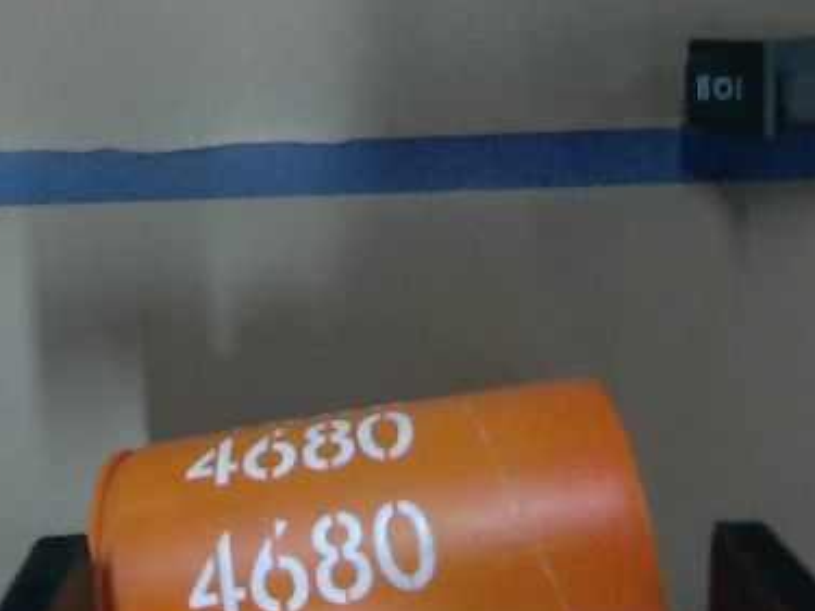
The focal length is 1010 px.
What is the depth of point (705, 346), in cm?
18.1
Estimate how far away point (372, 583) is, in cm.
13.8
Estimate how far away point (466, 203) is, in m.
0.181
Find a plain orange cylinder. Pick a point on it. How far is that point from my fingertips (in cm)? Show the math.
Where the fingertips would meet: pixel (394, 552), depth ~ 16.0 cm
Plain orange cylinder: pixel (448, 551), depth ~ 13.8 cm
Forward = object depth - fingertip depth = 13.8 - 16.0 = -2.2 cm
Right of the fingertips ~ 0.6 cm
Down from the fingertips ~ -0.8 cm
Distance = sqrt(forward**2 + right**2 + down**2) = sqrt((-2.2)**2 + 0.6**2 + (-0.8)**2) = 2.4 cm
